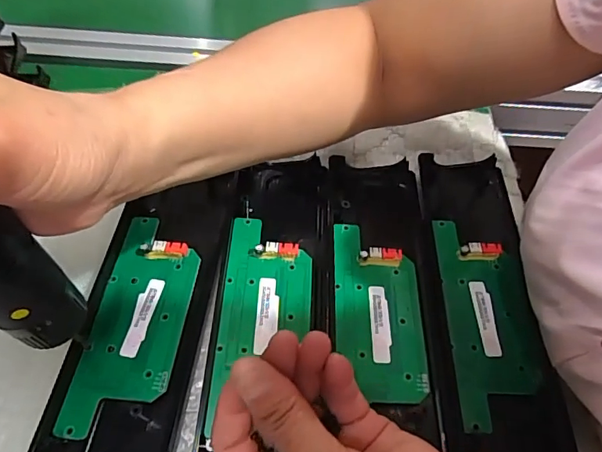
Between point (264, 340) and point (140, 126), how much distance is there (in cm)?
14.7

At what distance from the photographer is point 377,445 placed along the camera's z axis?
194mm

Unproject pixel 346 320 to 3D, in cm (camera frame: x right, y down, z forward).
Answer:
(2.8, 5.9, 28.2)

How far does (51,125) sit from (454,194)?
27.6 cm

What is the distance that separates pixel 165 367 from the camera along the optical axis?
0.26 m

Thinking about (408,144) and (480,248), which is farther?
(408,144)

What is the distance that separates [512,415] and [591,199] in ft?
0.43

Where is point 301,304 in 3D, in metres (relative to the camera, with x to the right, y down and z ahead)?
(0.000, 0.049, 0.286)

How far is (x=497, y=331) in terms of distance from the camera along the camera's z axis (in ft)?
0.93

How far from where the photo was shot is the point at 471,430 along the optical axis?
0.25m

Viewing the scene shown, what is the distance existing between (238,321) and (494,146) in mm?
258

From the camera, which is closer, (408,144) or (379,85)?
(379,85)

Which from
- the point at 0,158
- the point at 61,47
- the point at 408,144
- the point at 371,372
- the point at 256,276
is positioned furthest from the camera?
the point at 61,47

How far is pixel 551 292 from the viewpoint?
232mm

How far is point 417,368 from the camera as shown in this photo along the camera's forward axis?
0.27 m

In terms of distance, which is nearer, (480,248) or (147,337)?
(147,337)

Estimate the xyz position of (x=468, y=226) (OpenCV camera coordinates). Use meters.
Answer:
(0.119, 0.000, 0.325)

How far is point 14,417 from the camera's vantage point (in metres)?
0.25

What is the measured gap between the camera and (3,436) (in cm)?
24.6

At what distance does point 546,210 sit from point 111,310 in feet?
0.82

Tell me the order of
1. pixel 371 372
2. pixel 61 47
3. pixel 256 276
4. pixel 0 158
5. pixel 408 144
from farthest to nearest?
pixel 61 47
pixel 408 144
pixel 256 276
pixel 371 372
pixel 0 158

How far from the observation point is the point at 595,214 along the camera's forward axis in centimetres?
19.7

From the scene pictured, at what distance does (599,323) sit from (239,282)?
0.19 metres
